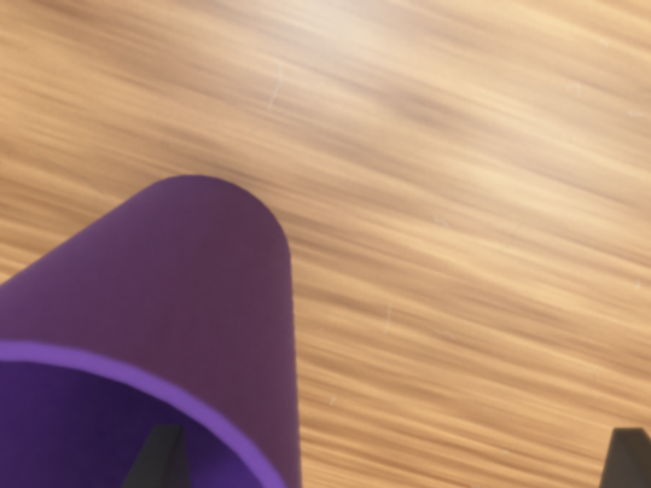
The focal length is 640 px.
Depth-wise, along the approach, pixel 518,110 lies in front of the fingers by three inches.
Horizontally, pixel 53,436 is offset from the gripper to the left.
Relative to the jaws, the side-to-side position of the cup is three inches left.
